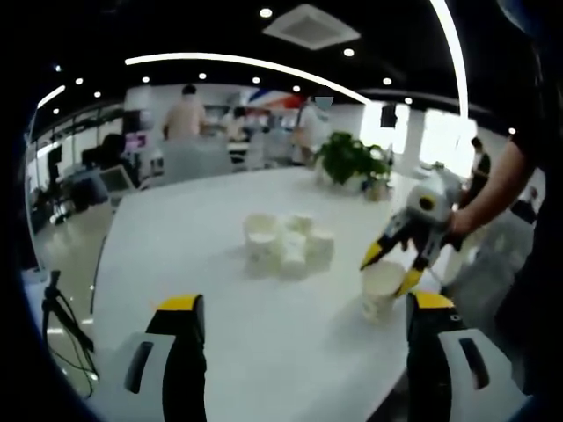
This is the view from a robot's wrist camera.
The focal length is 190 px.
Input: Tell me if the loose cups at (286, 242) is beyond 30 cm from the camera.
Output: yep
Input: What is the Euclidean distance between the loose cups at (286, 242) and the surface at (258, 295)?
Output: ~12.8 cm
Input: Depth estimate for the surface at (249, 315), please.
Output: ~27.9 cm
